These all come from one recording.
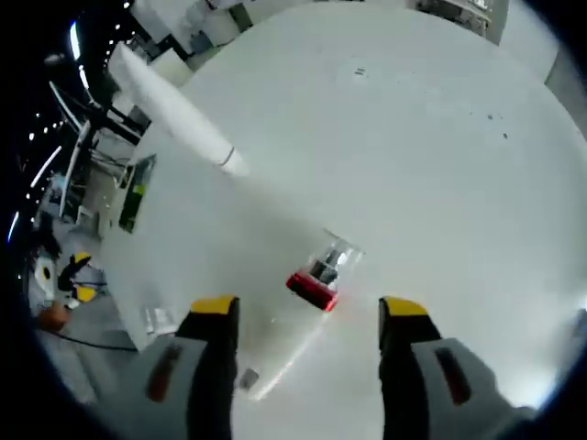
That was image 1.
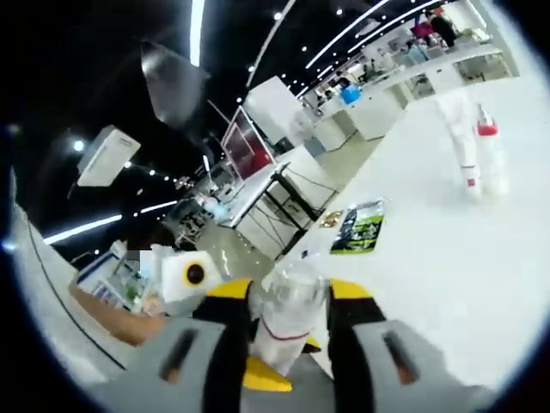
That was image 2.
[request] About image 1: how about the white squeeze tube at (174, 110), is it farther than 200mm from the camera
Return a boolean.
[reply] false
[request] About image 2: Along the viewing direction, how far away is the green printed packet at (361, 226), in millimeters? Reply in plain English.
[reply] Somewhere near 375mm.
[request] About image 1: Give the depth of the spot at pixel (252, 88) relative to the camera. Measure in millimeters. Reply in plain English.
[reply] 246mm from the camera.
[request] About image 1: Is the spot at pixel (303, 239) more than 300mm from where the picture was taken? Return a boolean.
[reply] false
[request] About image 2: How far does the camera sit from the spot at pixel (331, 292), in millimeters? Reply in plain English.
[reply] The depth is 96mm.
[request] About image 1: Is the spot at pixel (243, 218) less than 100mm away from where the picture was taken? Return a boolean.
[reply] false
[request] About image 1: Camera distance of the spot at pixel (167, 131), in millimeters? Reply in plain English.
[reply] That's 112mm.
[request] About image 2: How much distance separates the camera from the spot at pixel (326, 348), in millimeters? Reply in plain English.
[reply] It's roughly 200mm from the lens.
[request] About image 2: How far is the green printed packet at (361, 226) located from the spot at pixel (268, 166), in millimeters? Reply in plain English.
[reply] 366mm or so.
